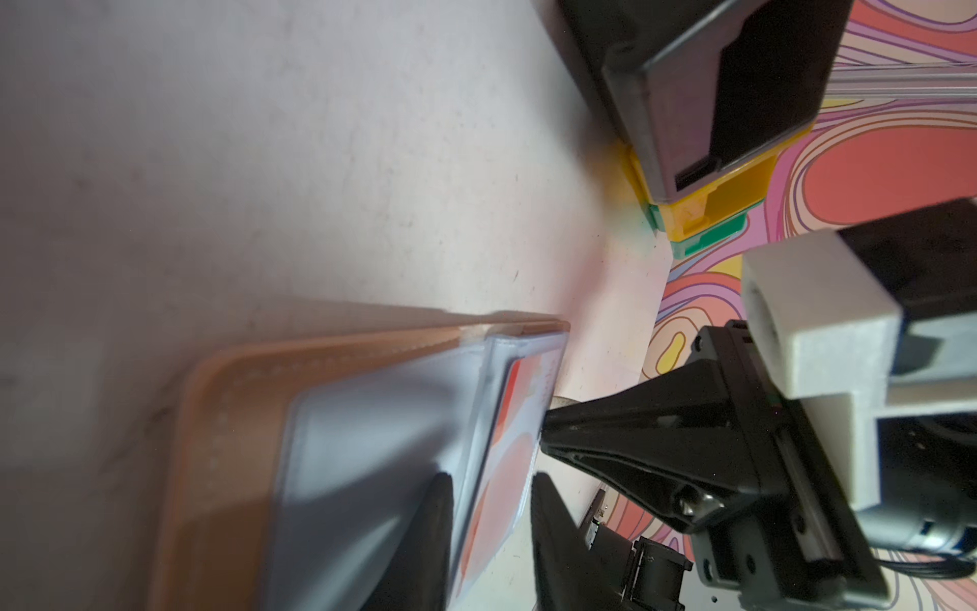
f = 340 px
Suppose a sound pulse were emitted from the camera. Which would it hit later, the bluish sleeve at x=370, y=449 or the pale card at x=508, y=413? The pale card.
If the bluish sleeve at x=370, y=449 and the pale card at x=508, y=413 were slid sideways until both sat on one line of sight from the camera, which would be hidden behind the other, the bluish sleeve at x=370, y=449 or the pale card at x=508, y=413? The pale card.
